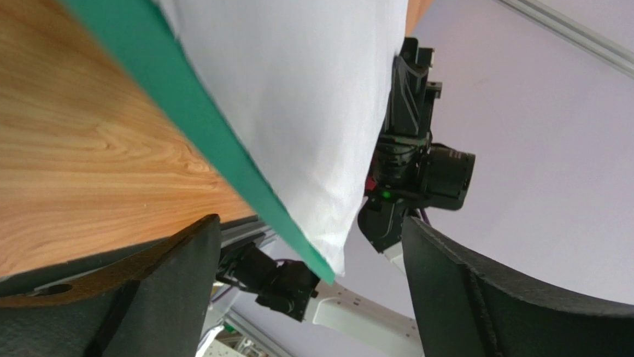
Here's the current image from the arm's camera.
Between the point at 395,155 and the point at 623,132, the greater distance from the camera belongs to the point at 623,132.
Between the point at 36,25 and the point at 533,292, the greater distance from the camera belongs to the point at 36,25.
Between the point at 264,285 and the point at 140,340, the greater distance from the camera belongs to the point at 264,285.
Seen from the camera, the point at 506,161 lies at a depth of 82.4 centimetres.
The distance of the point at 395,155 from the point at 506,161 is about 56.8 centimetres.
